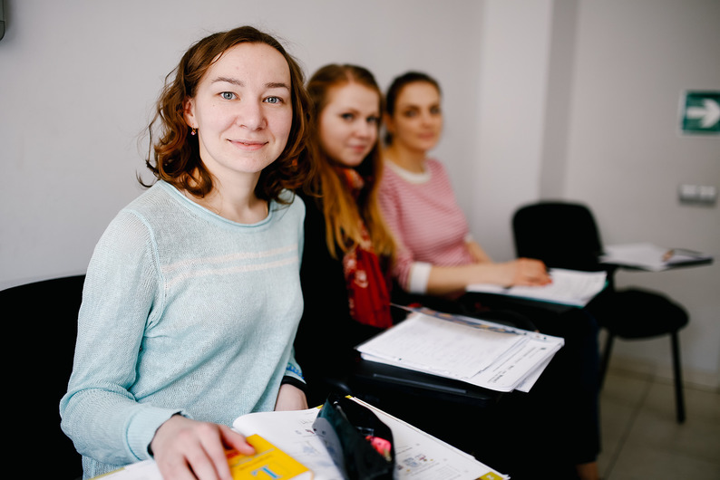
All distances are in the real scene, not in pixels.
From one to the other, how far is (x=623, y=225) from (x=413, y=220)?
157 cm

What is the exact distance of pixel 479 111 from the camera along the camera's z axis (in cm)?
284

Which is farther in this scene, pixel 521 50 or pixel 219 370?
pixel 521 50

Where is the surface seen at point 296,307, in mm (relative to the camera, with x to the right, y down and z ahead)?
(-138, 146, 1097)

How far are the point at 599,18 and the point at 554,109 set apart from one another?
1.84 feet

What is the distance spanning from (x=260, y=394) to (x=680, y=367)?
7.98 ft

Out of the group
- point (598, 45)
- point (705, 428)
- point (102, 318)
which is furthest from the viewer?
point (598, 45)

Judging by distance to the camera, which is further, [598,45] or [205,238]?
[598,45]

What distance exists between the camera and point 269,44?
1.01 m

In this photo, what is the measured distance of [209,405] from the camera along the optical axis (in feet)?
3.16

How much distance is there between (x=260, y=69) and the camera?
97 cm

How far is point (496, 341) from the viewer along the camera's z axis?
1.09 m

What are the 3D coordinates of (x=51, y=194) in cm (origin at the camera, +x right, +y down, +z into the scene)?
(-65, -10, 107)

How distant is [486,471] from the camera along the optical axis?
2.27 feet

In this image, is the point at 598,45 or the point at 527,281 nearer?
the point at 527,281

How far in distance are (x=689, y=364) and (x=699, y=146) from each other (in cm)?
118

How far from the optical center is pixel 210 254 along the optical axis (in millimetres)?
951

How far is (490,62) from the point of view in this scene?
2.76 meters

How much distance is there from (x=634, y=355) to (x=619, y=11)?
1.91m

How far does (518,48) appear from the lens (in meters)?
2.66

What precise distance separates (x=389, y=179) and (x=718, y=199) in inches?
74.4

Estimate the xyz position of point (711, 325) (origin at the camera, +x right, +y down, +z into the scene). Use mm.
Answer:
(1892, 461, 2729)

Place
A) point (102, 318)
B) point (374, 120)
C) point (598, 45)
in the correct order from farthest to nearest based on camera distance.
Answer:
point (598, 45), point (374, 120), point (102, 318)
